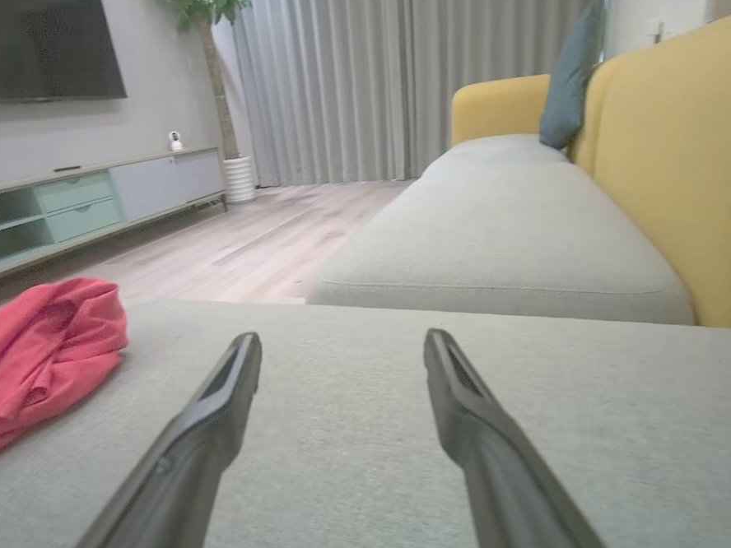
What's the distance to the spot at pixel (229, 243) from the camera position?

approximately 2.28 meters

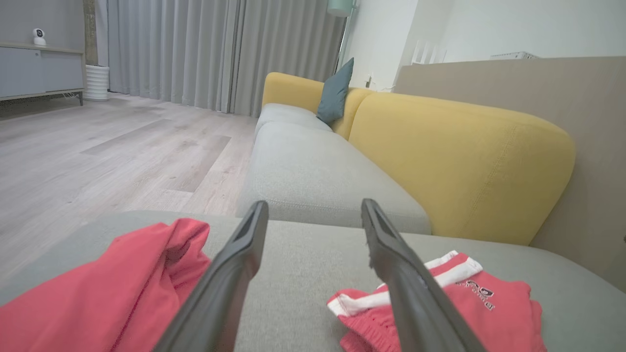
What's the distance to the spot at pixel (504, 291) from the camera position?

approximately 0.34 meters

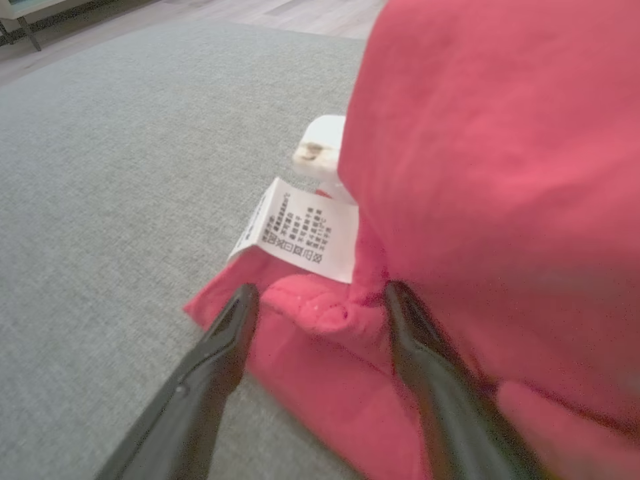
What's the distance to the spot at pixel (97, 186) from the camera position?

approximately 0.16 meters

